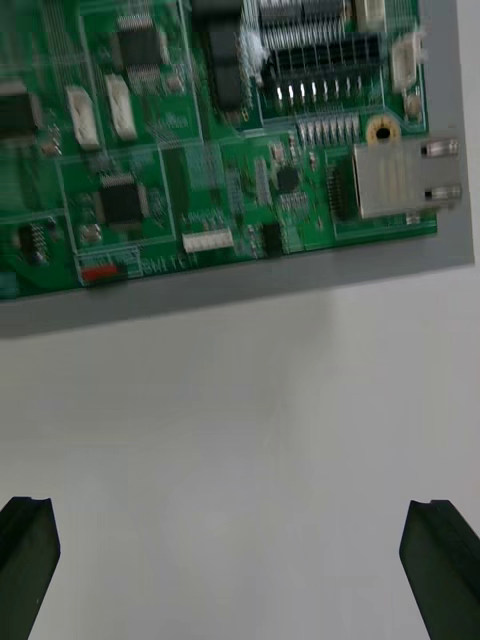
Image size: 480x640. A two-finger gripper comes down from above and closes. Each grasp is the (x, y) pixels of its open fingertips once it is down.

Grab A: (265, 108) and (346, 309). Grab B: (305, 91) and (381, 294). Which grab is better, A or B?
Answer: B

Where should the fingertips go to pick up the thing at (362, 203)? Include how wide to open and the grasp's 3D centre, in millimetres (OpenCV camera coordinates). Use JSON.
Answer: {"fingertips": [[384, 103], [397, 262]], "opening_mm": 40, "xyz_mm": [40, -35, 101]}

